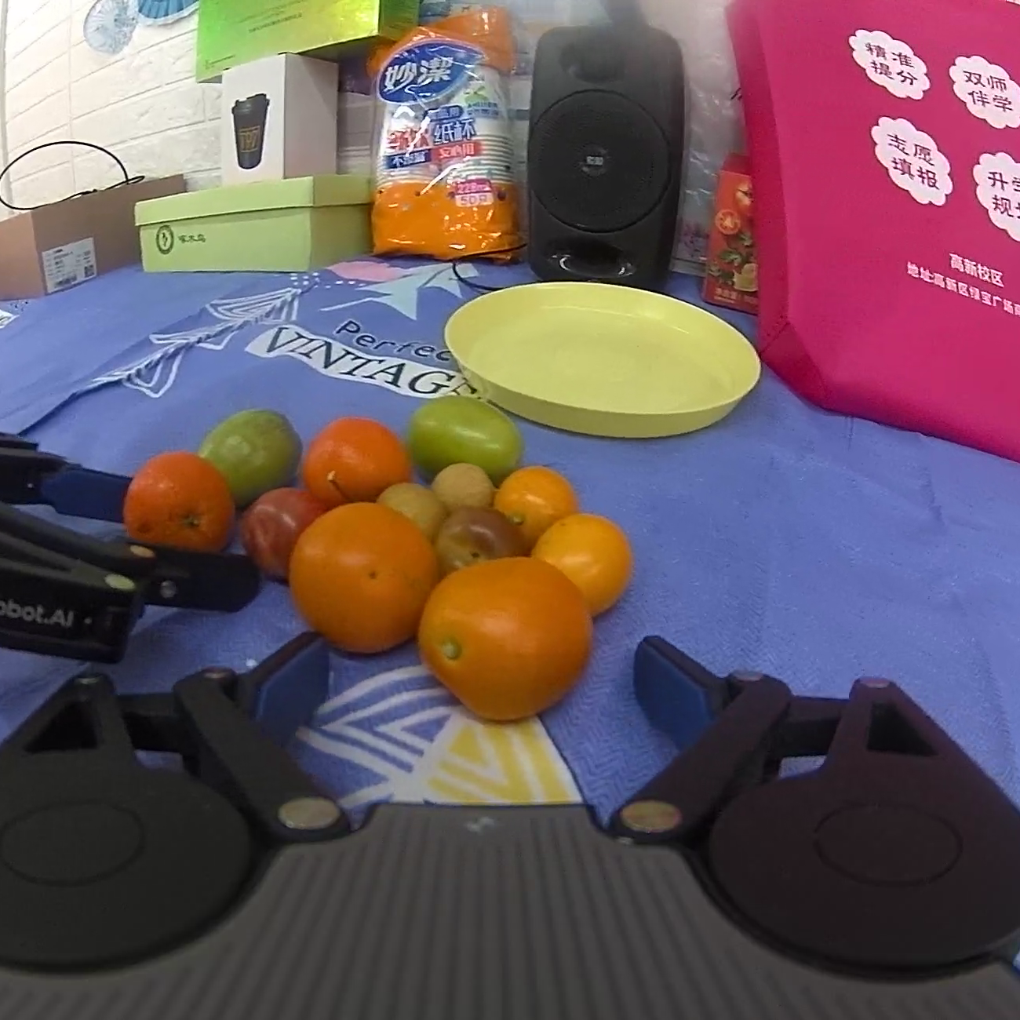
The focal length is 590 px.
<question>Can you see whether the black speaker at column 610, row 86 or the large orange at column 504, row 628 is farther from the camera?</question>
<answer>The more distant is the black speaker.</answer>
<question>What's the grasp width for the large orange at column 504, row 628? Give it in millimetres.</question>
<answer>Looks like 40 millimetres.</answer>
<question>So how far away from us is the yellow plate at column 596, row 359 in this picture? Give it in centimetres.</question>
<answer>Estimated at 33.6 centimetres.</answer>
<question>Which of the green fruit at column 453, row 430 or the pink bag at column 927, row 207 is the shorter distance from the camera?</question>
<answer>It's the green fruit.</answer>
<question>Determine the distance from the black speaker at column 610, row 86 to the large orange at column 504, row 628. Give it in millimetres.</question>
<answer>Around 427 millimetres, point to point.</answer>
